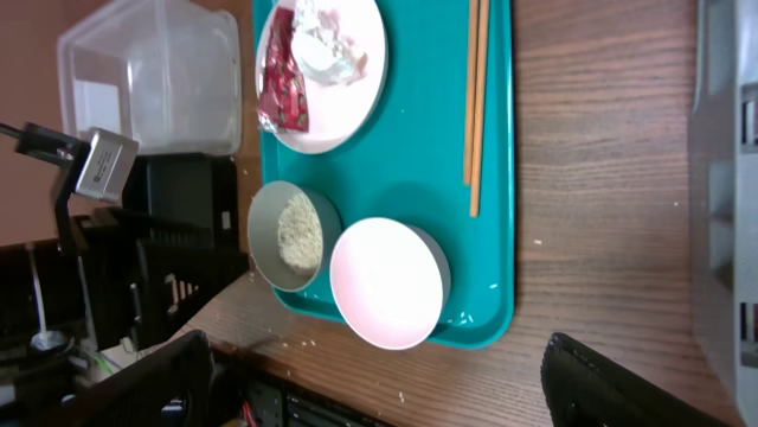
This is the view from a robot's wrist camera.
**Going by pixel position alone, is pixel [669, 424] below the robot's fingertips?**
yes

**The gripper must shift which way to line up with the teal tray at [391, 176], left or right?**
right

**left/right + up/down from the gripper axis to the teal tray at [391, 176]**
right 1.4 cm, then down 5.7 cm

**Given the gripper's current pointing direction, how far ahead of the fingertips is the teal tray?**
about 29.5 cm

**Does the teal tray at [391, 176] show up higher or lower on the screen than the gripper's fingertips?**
higher

